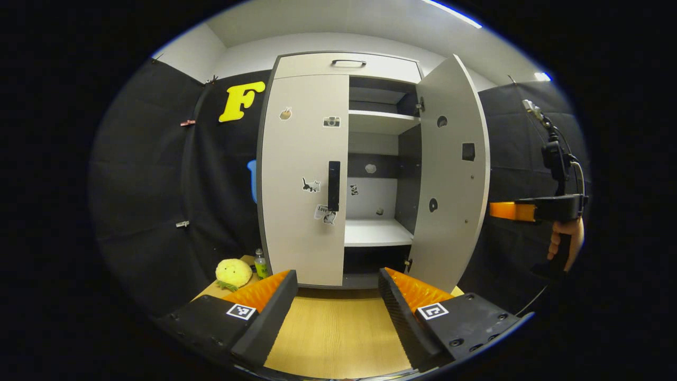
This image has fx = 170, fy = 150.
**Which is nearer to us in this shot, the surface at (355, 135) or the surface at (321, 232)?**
the surface at (321, 232)

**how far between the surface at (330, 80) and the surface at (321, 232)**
0.538 metres

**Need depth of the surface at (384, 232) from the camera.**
0.605 metres

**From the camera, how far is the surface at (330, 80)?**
0.421 metres

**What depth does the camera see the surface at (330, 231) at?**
0.491 metres

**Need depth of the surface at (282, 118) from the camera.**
0.443 metres

